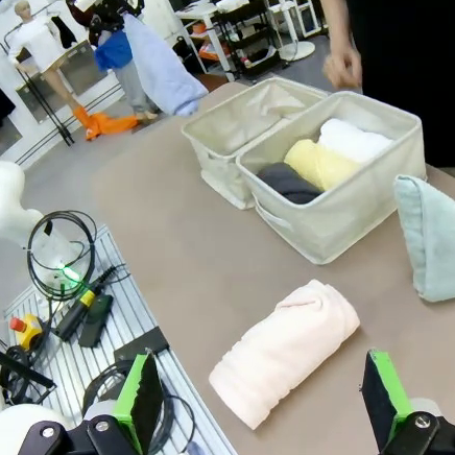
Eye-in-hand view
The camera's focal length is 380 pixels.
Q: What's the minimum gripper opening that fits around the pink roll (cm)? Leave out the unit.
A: 9.8
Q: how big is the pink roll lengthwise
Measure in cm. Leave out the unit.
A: 21.5
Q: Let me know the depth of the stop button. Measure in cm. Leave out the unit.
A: 88.7
